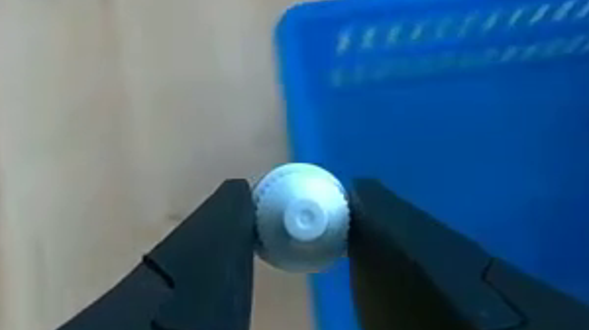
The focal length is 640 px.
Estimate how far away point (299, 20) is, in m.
0.17
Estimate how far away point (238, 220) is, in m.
0.09
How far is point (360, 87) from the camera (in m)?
0.22
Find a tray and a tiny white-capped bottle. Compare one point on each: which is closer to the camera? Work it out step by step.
Tray: pixel (513, 50), depth ≈ 20.4 cm
Tiny white-capped bottle: pixel (301, 217), depth ≈ 9.5 cm
Depths: 9.5 < 20.4
Closer to the camera: tiny white-capped bottle
